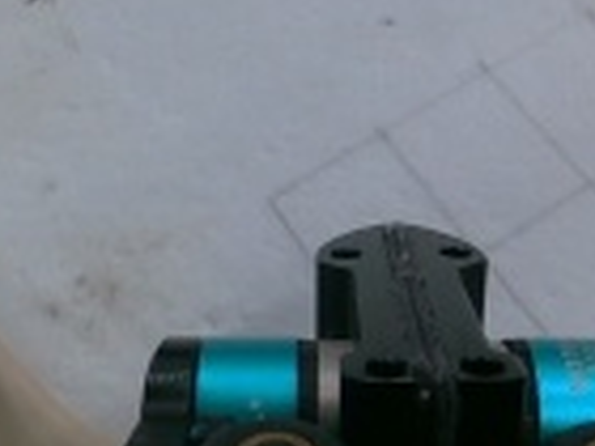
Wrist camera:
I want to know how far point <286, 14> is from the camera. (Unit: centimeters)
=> Around 14.9 cm
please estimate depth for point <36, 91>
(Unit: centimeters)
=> Around 14.5 cm
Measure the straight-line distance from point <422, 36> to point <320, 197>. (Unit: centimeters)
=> Around 3.3 cm
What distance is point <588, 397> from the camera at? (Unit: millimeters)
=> Around 75 mm
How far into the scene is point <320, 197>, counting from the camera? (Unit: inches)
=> Around 5.3 in
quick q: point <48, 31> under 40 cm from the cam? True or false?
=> True
